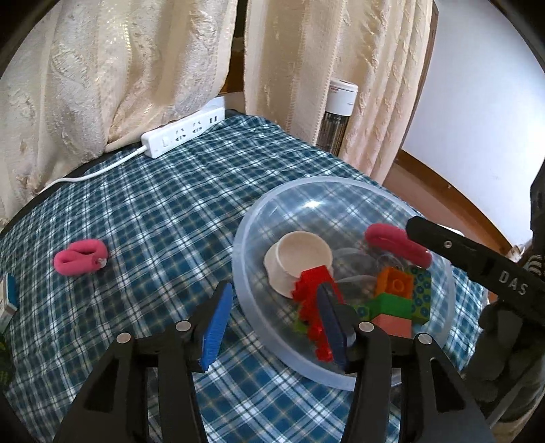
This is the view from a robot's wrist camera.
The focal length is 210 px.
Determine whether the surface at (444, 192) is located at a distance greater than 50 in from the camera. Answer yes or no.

Yes.

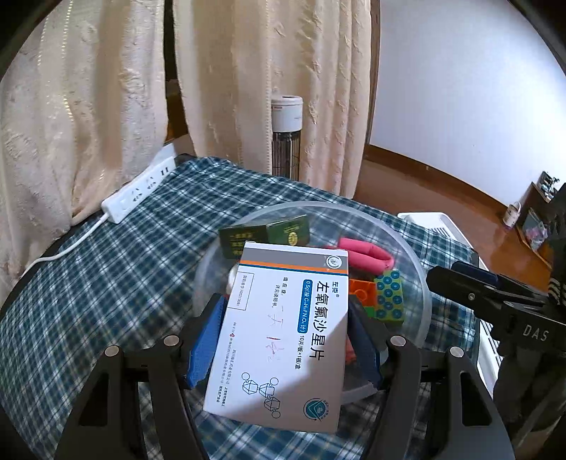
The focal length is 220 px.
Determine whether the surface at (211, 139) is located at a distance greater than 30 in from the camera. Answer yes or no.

No.

